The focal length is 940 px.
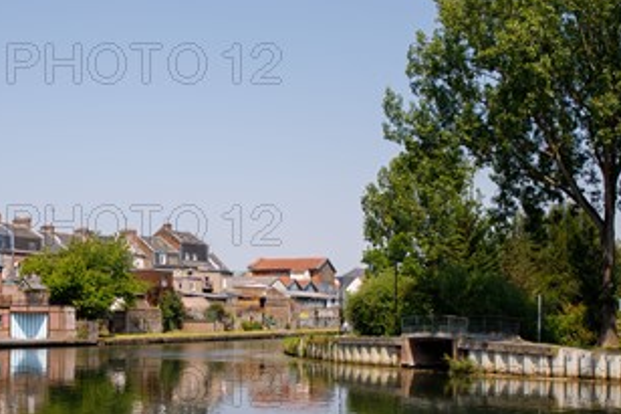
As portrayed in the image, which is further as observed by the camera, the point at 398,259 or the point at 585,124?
the point at 398,259

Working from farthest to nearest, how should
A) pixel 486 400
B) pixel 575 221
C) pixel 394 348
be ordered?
pixel 575 221
pixel 394 348
pixel 486 400

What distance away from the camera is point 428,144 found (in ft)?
191

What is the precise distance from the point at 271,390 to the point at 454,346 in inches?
588

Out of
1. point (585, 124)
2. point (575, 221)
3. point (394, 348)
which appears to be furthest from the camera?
point (575, 221)

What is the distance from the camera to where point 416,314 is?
67.8 m

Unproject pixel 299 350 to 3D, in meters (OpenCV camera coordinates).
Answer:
(-0.91, 11.79, 76.71)

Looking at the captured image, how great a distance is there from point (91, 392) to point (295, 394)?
10.1m

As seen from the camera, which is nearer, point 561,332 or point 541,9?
point 541,9

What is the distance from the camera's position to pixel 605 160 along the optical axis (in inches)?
2084

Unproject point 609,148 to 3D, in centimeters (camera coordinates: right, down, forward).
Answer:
(1571, -299, 5211)

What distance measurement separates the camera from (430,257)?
6636 cm

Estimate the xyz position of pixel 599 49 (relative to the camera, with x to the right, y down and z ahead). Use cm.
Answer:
(1484, -804, 5136)

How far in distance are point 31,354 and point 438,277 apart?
3280cm

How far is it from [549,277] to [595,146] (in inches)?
782

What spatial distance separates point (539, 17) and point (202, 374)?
27831 millimetres

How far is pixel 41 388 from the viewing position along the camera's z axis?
149 ft

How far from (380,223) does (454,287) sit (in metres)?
12.7

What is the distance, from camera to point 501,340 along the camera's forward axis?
57.3 meters

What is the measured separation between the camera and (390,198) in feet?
247

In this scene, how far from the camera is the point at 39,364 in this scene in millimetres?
62264

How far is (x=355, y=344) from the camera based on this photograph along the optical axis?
6687 cm

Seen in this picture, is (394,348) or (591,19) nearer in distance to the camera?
(591,19)
